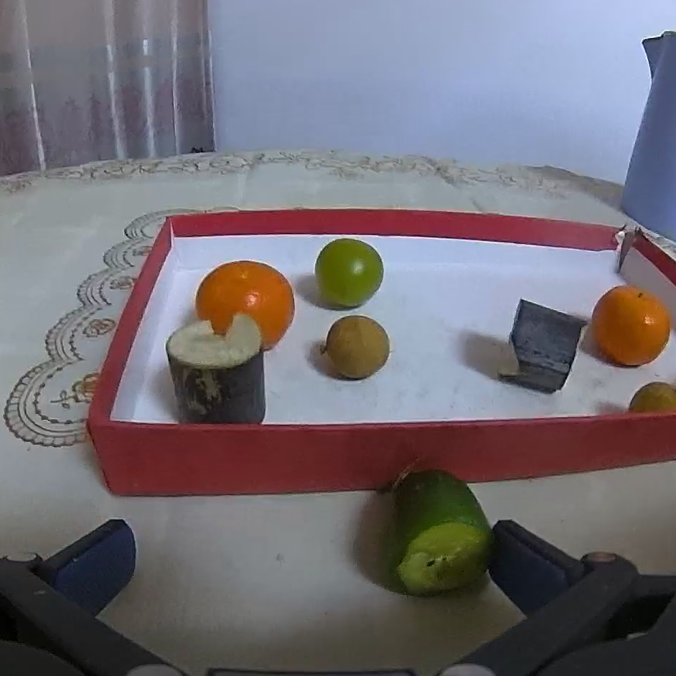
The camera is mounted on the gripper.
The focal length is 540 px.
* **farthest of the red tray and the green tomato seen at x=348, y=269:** red tray
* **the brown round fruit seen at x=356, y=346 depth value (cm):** 21.0
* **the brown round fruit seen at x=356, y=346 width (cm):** 2.5
